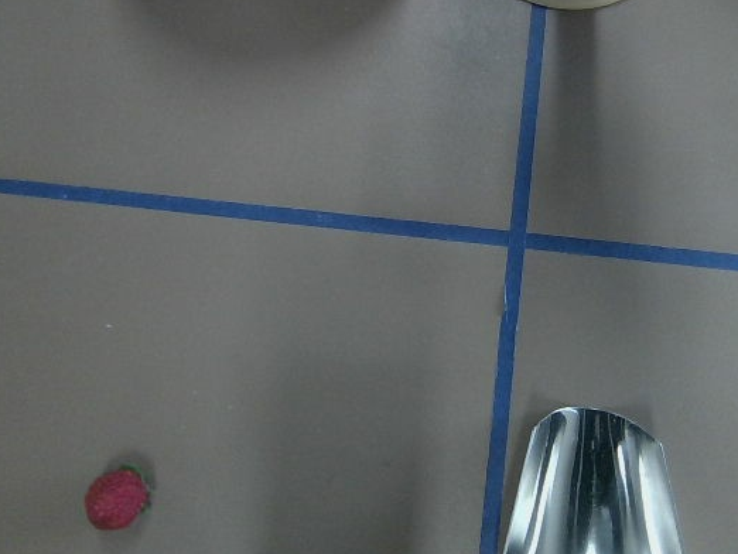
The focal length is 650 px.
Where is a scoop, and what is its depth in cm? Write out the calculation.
Position in the image: (591, 488)
Edge pixels: (519, 483), (669, 483)
Size in pixels = 669 − 519 = 150 px
Real size ≈ 8.4 cm
Depth = focal length × real size ÷ size in pixels = 650 × 8.4 ÷ 150 = 36.4 cm
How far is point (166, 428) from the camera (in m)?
0.388
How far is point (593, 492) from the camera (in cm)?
36.4
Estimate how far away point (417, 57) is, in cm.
43.5
